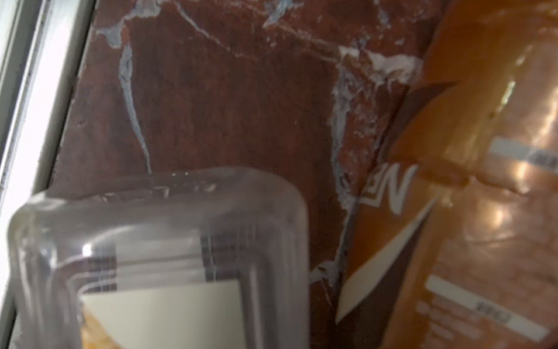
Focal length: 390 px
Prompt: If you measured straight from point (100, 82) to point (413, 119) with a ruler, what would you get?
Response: About 91 mm.

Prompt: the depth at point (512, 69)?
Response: 102 mm or so.

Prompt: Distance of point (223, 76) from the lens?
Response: The camera is 134 mm from point (223, 76).

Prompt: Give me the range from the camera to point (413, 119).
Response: 115 mm, roughly.

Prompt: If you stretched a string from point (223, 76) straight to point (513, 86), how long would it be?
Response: 75 mm or so.

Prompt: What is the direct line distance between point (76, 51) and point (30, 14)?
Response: Around 18 mm.

